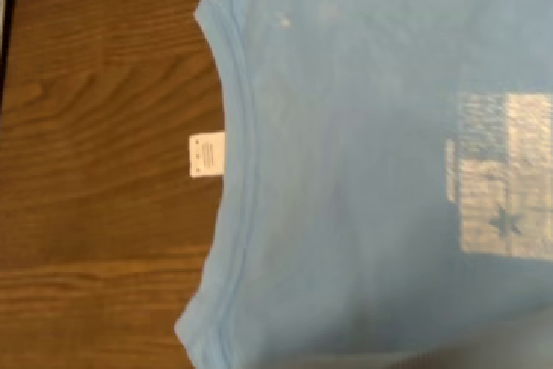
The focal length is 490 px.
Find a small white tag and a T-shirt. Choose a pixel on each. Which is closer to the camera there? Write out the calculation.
Small white tag: at (207, 142), depth ≈ 29.7 cm
T-shirt: at (519, 147), depth ≈ 26.4 cm
Depths: 26.4 < 29.7
Closer to the camera: T-shirt
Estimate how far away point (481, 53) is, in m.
0.272
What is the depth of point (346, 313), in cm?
27.4
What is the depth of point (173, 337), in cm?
29.1
